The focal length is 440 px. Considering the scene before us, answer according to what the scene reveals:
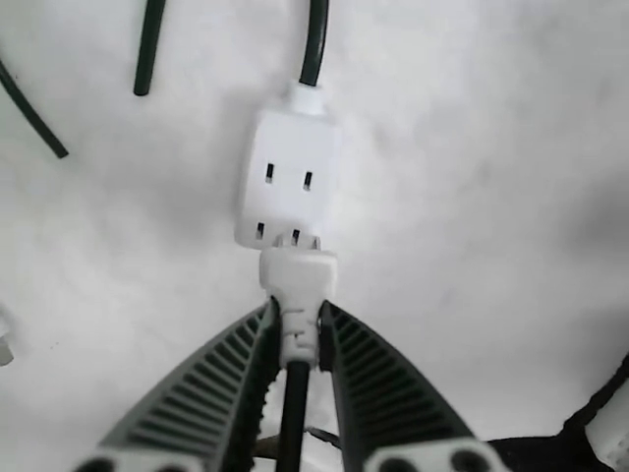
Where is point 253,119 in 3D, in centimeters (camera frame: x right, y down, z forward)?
(-2.0, -3.8, 14.3)

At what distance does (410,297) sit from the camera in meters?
0.189

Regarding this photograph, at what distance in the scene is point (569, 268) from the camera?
177 mm

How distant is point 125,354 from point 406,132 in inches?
6.55

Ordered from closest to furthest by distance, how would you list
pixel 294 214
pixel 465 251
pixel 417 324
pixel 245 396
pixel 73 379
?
pixel 245 396 < pixel 294 214 < pixel 465 251 < pixel 417 324 < pixel 73 379

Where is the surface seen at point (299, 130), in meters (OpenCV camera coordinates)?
(-0.005, -0.033, 0.138)

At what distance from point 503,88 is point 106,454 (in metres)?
0.140

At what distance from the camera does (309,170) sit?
0.142 meters

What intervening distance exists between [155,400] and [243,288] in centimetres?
10.1

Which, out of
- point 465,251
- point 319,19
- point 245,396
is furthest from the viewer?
point 465,251

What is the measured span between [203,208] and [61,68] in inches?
2.48

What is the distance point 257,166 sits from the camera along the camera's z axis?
0.462 feet

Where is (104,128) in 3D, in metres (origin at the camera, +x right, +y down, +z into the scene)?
(-0.071, -0.037, 0.150)

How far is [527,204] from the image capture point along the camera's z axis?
0.161 m

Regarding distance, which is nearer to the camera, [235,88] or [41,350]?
[235,88]

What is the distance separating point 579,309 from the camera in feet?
0.621

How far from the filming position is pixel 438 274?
181mm

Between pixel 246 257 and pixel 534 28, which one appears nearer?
pixel 534 28

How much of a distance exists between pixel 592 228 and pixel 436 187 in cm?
6.2

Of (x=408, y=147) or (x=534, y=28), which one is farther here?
(x=408, y=147)

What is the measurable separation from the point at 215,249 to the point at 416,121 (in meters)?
0.090

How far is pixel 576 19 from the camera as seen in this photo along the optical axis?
127mm

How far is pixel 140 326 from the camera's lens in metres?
0.204
